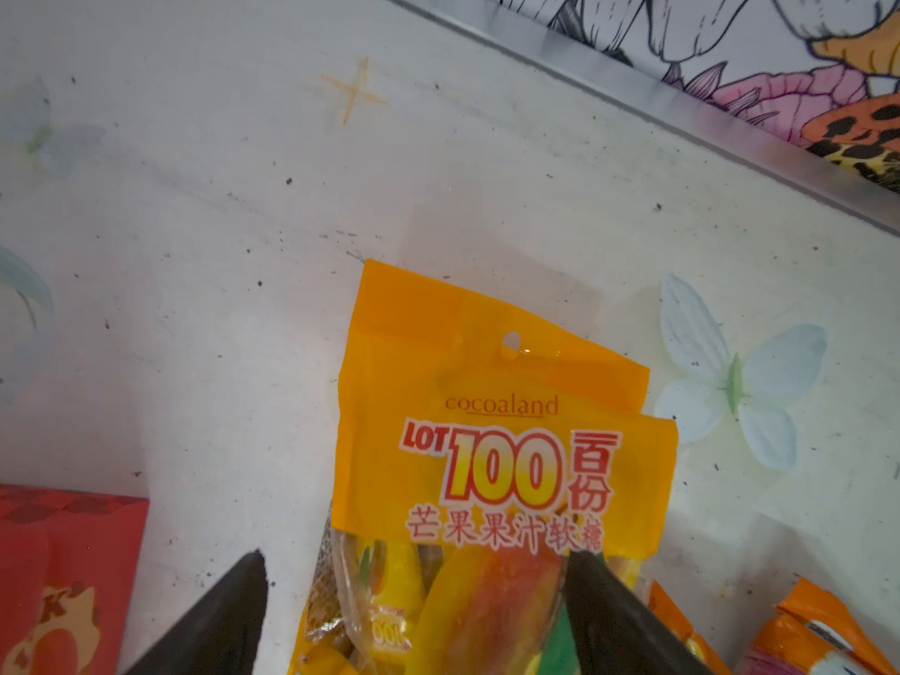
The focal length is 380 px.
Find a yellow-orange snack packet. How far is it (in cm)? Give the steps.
Position in the image: (504, 460)
Opposite edges: (336, 460), (662, 524)
Size in the image = sqrt((662 - 336)**2 + (524 - 460)**2) = 332 px
Real size ~ 12.2 cm
Distance from the camera = focal length * real size / size in the image = 380 * 12.2 / 332 = 14.0 cm
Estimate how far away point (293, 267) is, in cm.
18.8
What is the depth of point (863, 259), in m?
0.222
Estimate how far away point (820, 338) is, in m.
0.216
